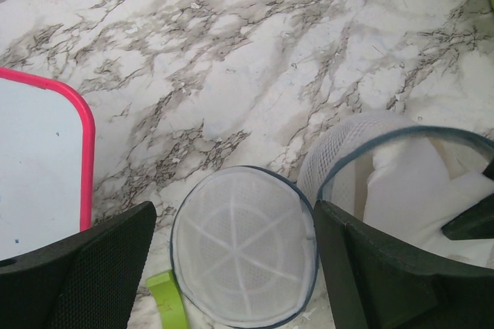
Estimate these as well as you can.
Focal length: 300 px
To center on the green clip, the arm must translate left.
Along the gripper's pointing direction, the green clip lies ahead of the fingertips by 26 millimetres.
